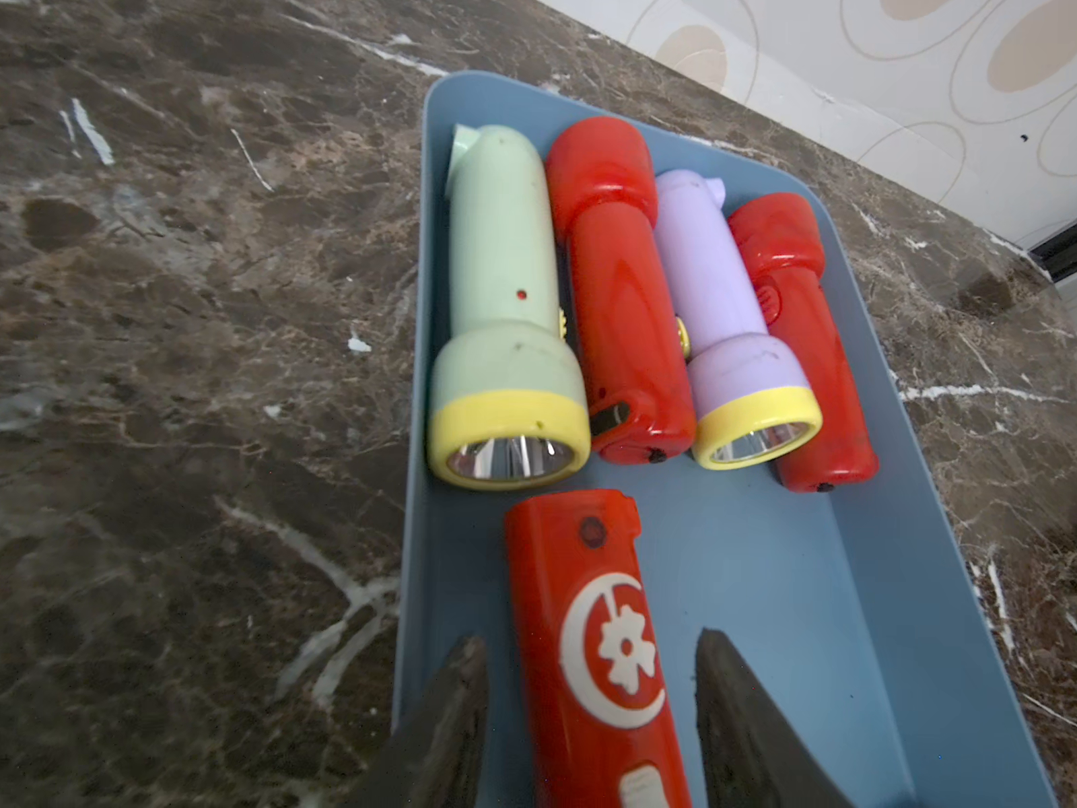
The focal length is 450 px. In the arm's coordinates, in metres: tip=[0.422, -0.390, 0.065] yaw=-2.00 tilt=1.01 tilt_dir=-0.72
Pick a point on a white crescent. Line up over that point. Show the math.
White crescent: pixel (578, 656)
Going straight down, the gripper lands at: (569, 658)
Error right in the image ≈ 0.002 m
Error up in the image ≈ 0.000 m
Image right, in the arm's axes = (cos(yaw), sin(yaw)) = (cos(-2.00), sin(-2.00)) = (-0.416, -0.909)
Image up, in the arm's axes = (-sin(yaw), cos(yaw)) = (0.909, -0.416)
Move = error right × image right + error up × image up = 0.002 × (-0.416, -0.909) + 0.000 × (0.909, -0.416) = (-0.001, -0.002) m
Target = tip + move = (0.422, -0.390) + (-0.001, -0.002) = (0.421, -0.392) m
Length of the move = √((-0.001)² + (-0.002)²) = 0.002 m
Lined up before the move (within 0.02 m)? 0.002 < 0.02, so yes
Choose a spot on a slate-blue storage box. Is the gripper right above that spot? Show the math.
Slate-blue storage box: pixel (754, 594)
Going straight down, the gripper lands at: (569, 658)
Error right in the image ≈ 0.086 m
Error up in the image ≈ 0.019 m
Image right, in the arm's axes = (cos(yaw), sin(yaw)) = (cos(-2.00), sin(-2.00)) = (-0.416, -0.909)
Image up, in the arm's axes = (-sin(yaw), cos(yaw)) = (0.909, -0.416)
Move = error right × image right + error up × image up = 0.086 × (-0.416, -0.909) + 0.019 × (0.909, -0.416) = (-0.019, -0.086) m
Target = tip + move = (0.422, -0.390) + (-0.019, -0.086) = (0.403, -0.476) m
Length of the move = √((-0.019)² + (-0.086)²) = 0.088 m
Lined up (within 0.02 m)? 0.088 ≥ 0.02, so no
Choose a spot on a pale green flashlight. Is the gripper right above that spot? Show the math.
Pale green flashlight: pixel (502, 314)
Going straight down, the gripper lands at: (569, 658)
Error right in the image ≈ -0.024 m
Error up in the image ≈ 0.081 m
Image right, in the arm's axes = (cos(yaw), sin(yaw)) = (cos(-2.00), sin(-2.00)) = (-0.416, -0.909)
Image up, in the arm's axes = (-sin(yaw), cos(yaw)) = (0.909, -0.416)
Move = error right × image right + error up × image up = -0.024 × (-0.416, -0.909) + 0.081 × (0.909, -0.416) = (0.084, -0.012) m
Target = tip + move = (0.422, -0.390) + (0.084, -0.012) = (0.506, -0.402) m
Length of the move = √(0.084² + (-0.012)²) = 0.085 m
Lined up (within 0.02 m)? 0.085 ≥ 0.02, so no
